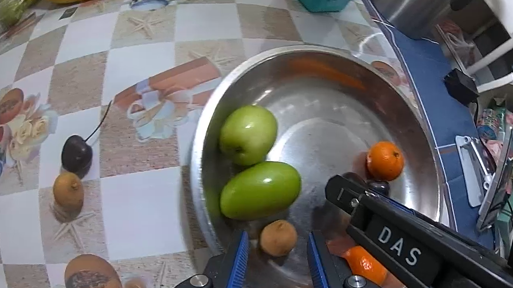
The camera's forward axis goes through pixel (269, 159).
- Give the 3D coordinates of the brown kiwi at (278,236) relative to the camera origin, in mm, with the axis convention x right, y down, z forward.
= [2, 42, 156]
